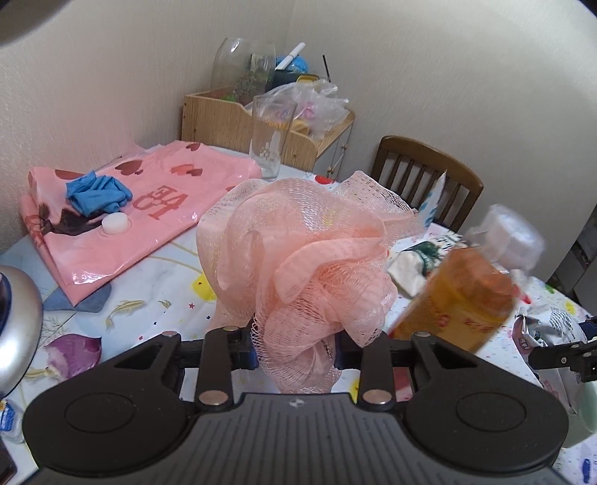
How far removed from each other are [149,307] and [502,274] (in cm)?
28.0

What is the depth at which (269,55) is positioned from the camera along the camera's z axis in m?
0.596

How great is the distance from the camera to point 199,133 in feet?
1.846

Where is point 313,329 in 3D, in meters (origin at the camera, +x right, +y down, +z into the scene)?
(0.006, 0.027, 0.089)

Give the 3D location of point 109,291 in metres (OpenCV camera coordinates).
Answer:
(-0.188, 0.044, 0.235)

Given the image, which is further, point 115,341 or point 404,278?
point 404,278

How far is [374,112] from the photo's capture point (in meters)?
0.940

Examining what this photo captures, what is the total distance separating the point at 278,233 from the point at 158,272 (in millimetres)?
226

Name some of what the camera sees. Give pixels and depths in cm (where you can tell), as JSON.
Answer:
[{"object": "peach mesh bath pouf", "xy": [299, 257]}, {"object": "pink bag", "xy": [149, 209], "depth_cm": 32.8}]

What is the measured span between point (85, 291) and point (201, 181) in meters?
0.236

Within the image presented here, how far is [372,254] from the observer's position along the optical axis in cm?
9.1

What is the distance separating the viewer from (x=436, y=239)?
1.247 feet

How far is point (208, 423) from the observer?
0.160 feet

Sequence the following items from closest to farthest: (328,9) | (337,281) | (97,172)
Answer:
(337,281) → (97,172) → (328,9)

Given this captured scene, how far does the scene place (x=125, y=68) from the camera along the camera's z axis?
348 mm

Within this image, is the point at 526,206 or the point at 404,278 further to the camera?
the point at 526,206

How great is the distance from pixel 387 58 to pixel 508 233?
99.3 centimetres

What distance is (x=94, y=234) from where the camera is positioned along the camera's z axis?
273mm
